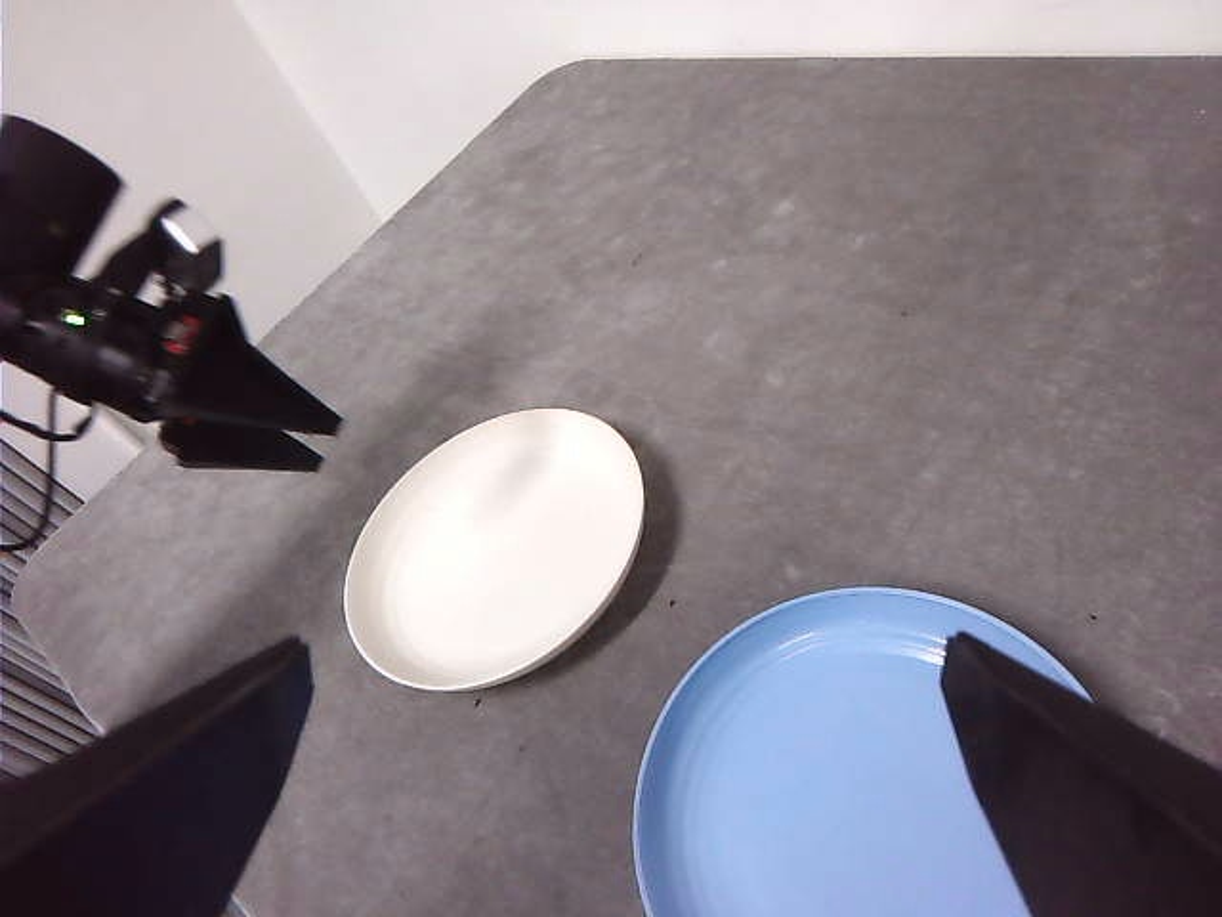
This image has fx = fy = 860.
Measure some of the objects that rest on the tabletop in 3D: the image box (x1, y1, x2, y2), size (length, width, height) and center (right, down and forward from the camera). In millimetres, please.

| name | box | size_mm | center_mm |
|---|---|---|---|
| white oval plate | [344, 409, 643, 692] | [193, 189, 18] | [-71, 53, 537] |

